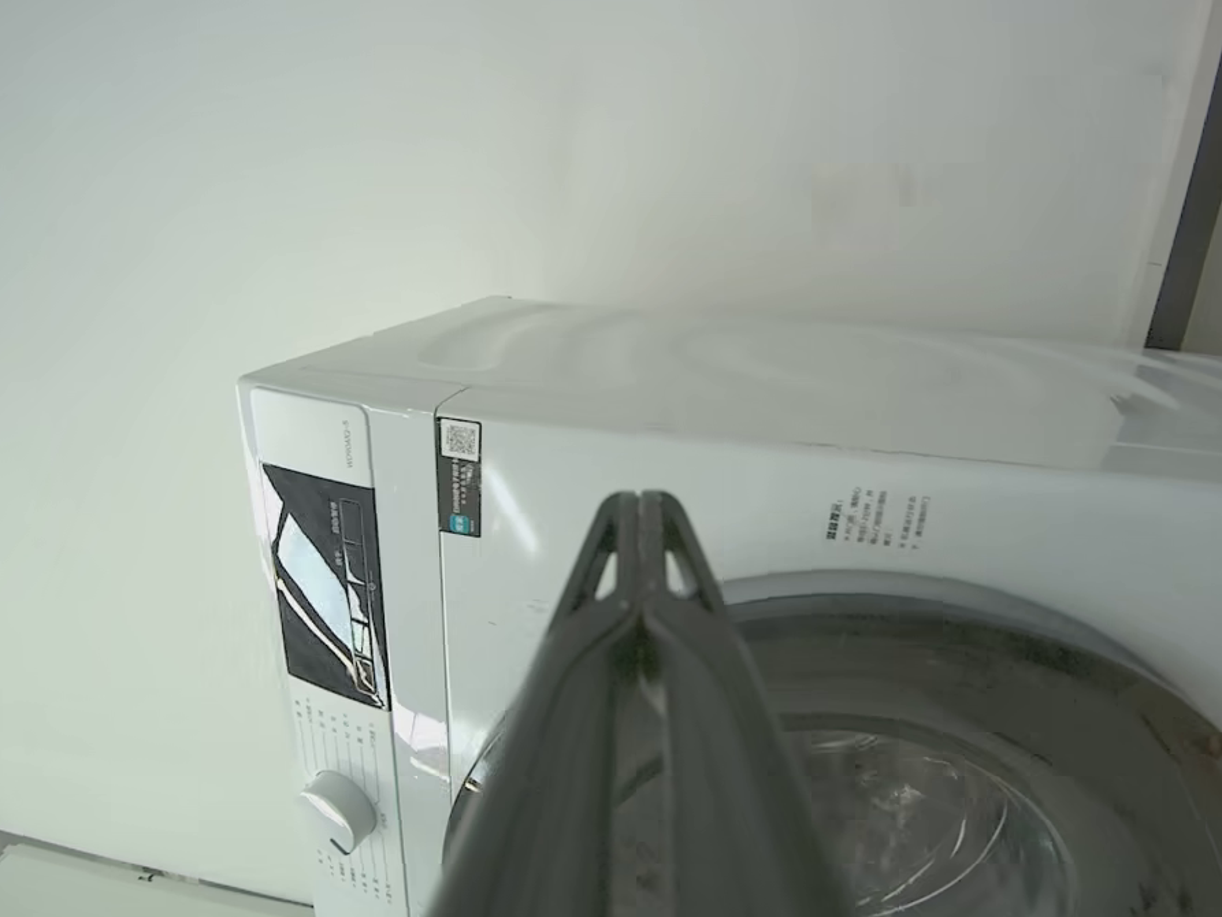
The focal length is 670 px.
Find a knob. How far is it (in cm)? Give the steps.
Location: (334, 810)
Opposite edges: (310, 780), (366, 836)
Apparent size = sqrt((366 - 310)^2 + (836 - 780)^2) = 79 px
Real size: about 5.6 cm
Distance from the camera = focal length * real size / apparent size = 670 * 5.6 / 79 = 47.5 cm
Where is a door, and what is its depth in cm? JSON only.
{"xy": [994, 671], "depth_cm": 31.5}
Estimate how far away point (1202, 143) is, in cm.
75.3
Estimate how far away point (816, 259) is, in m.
0.87
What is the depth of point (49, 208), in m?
1.02
